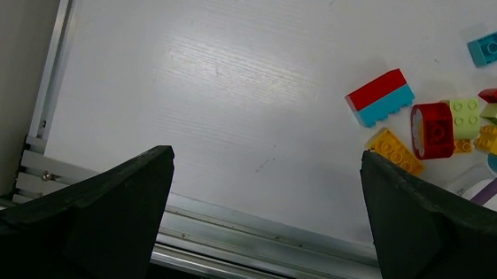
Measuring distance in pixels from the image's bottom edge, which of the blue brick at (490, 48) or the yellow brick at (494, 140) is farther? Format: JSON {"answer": "the blue brick"}
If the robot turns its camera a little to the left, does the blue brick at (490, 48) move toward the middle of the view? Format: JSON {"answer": "no"}
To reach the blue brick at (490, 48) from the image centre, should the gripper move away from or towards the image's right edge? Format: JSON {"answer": "towards"}
